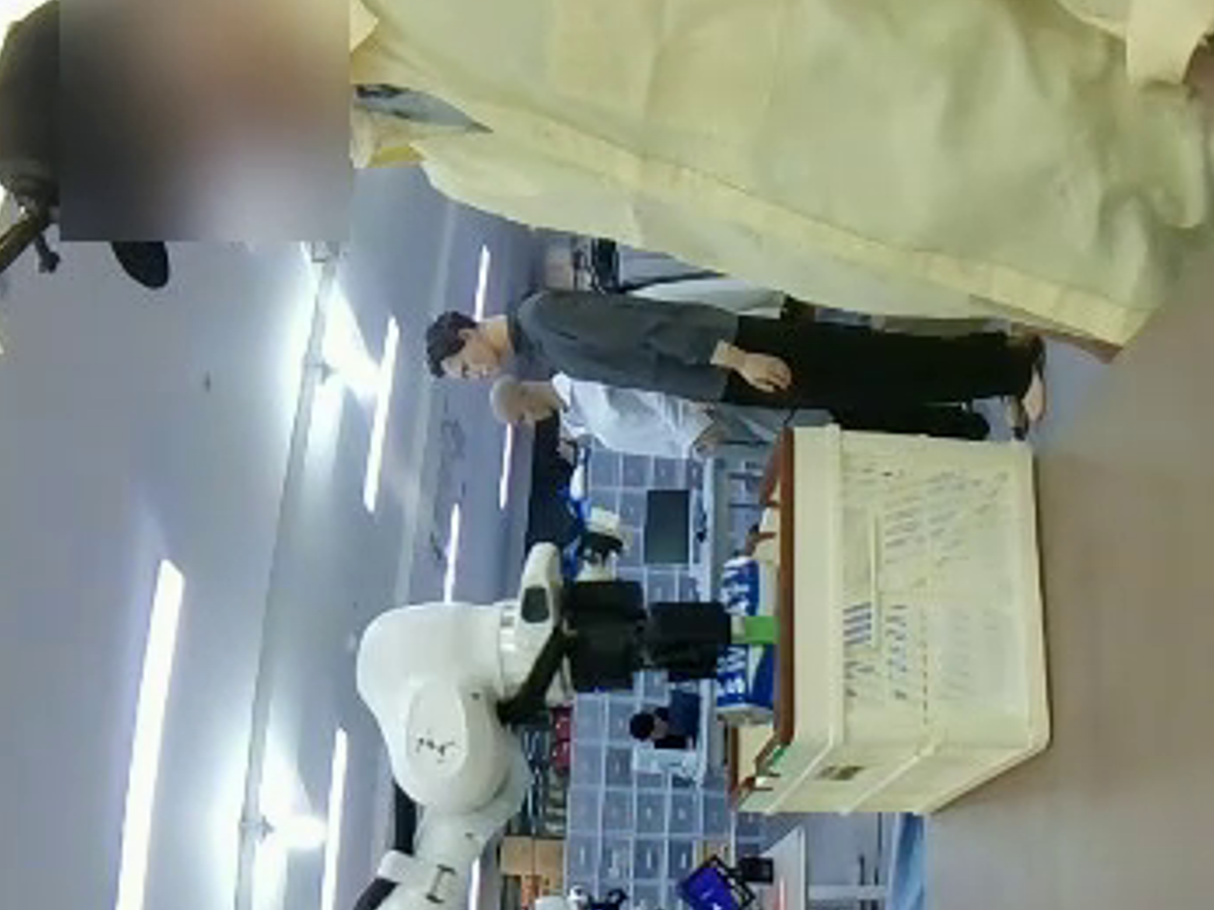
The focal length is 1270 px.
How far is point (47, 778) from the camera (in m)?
2.809
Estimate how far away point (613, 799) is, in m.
5.841
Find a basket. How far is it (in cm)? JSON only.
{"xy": [911, 638], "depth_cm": 93.1}
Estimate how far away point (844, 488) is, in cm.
95.6
